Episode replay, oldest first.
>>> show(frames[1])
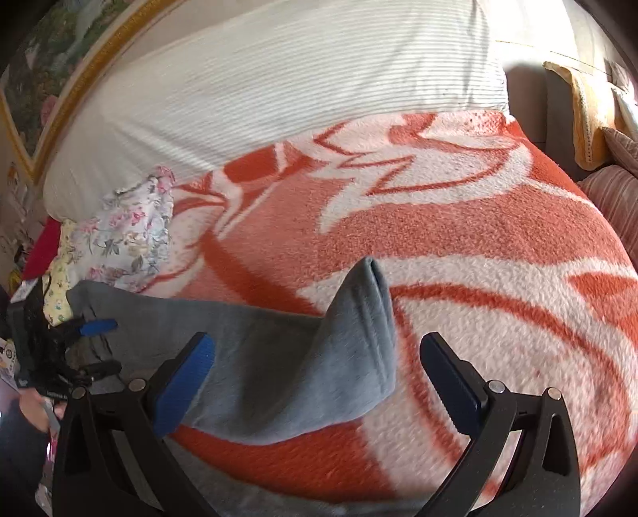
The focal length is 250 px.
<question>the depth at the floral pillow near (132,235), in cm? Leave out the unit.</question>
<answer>42.8</answer>
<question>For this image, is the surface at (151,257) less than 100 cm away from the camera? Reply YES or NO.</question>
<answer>YES</answer>
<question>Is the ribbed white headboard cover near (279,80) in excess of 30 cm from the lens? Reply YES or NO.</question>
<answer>YES</answer>
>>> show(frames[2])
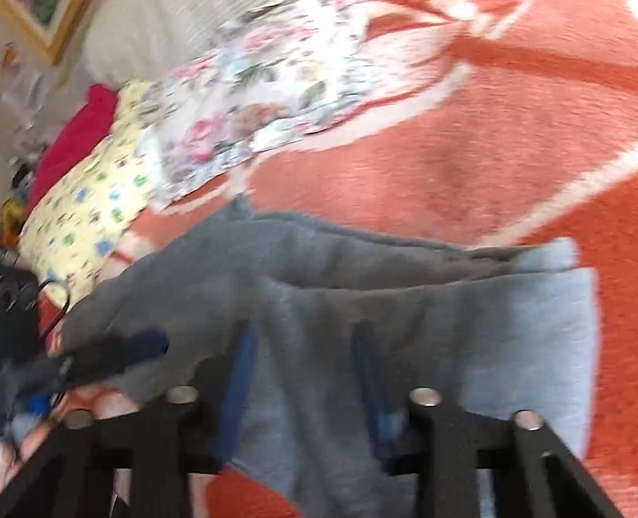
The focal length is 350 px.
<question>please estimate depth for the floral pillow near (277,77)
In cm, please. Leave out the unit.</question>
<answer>43.3</answer>
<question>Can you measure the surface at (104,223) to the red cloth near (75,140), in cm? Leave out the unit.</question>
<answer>35.3</answer>
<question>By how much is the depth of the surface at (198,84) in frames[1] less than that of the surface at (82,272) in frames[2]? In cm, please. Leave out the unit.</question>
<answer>20.9</answer>
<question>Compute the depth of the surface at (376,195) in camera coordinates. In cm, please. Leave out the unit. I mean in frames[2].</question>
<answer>30.6</answer>
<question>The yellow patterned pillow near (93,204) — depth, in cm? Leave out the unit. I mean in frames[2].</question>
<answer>56.3</answer>
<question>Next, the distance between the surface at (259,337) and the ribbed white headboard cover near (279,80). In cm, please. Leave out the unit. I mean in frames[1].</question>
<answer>43.7</answer>
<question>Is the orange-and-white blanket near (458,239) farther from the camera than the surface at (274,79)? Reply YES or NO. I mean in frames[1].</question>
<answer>NO</answer>
